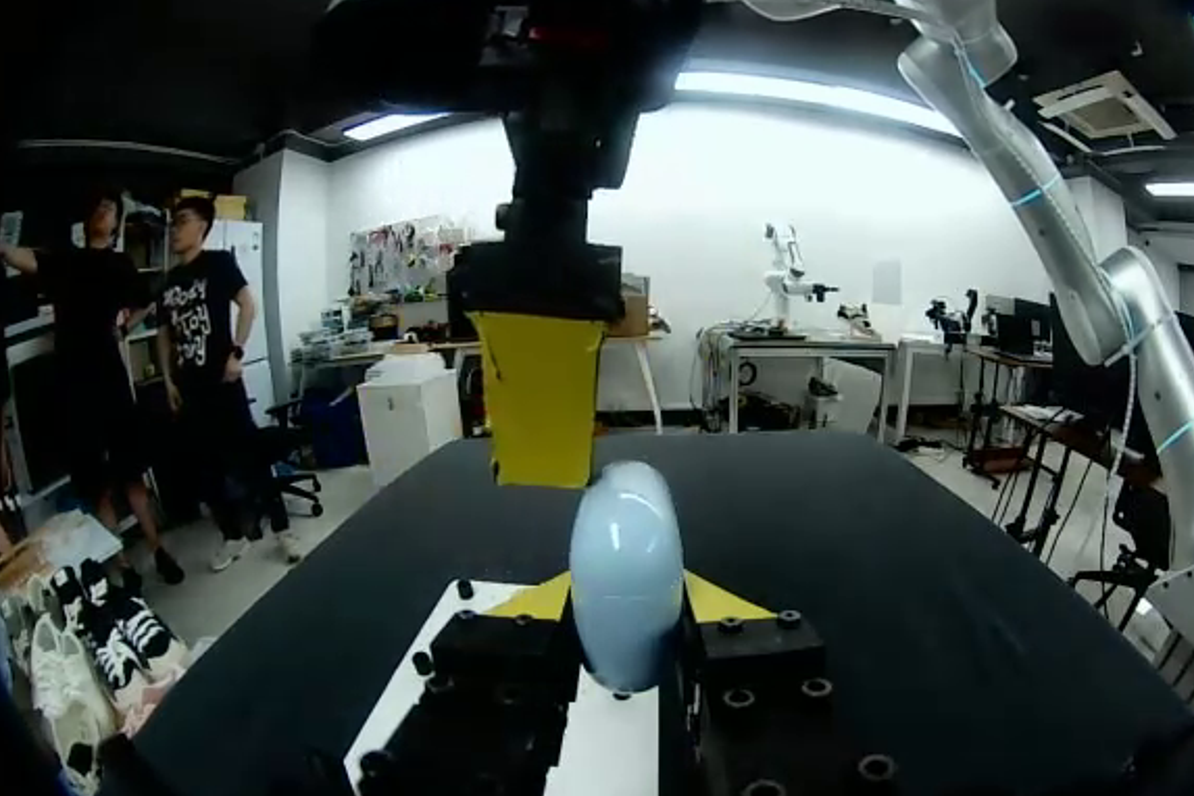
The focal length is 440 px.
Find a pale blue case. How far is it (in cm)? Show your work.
Position in the image: (626, 576)
Opposite edges: (571, 577), (682, 577)
Apparent size = 682 - 571 = 111 px
True size ≈ 2.4 cm
Distance = focal length · true size / apparent size = 440 · 2.4 / 111 = 9.5 cm
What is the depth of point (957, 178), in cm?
260.0
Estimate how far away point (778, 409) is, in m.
2.77
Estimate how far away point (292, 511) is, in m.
1.88
